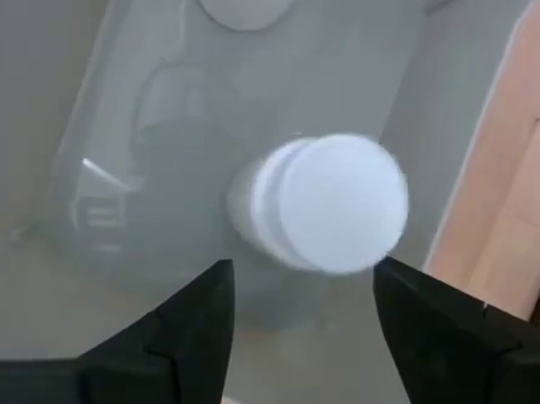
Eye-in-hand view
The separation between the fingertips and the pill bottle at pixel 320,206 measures 2 centimetres.
